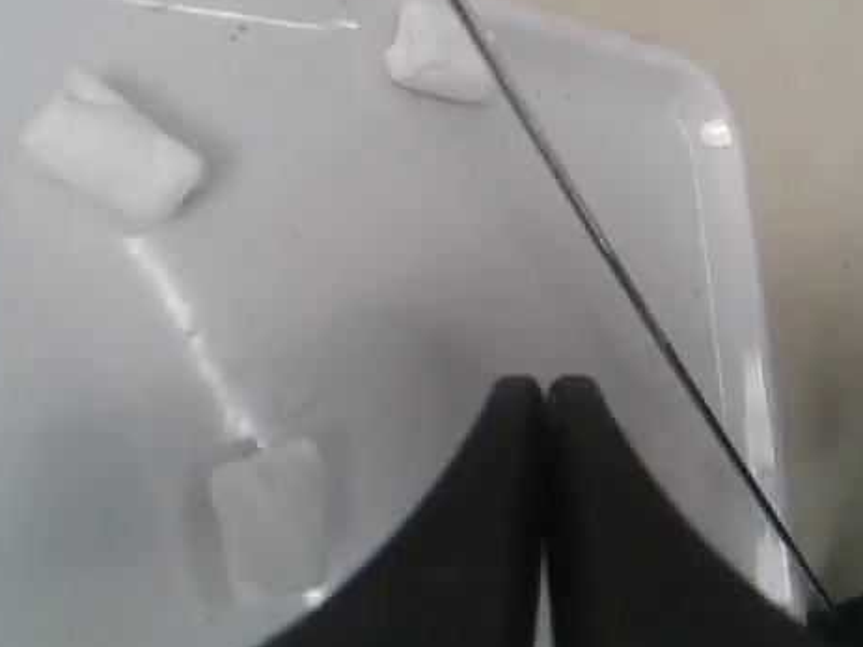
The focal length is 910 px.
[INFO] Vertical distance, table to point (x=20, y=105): 0.0 inches
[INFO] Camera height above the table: 7.1 inches
